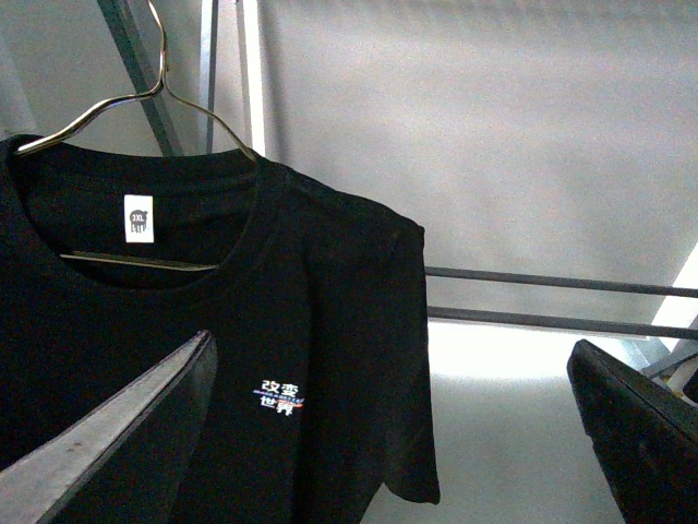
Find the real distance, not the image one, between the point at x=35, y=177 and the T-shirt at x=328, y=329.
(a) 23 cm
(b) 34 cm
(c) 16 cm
(a) 23 cm
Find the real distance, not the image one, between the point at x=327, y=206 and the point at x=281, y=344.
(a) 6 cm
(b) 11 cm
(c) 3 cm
(b) 11 cm
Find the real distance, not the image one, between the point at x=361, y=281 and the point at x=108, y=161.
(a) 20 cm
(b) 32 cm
(a) 20 cm
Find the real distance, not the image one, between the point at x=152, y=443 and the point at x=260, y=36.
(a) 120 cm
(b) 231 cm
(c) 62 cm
(a) 120 cm
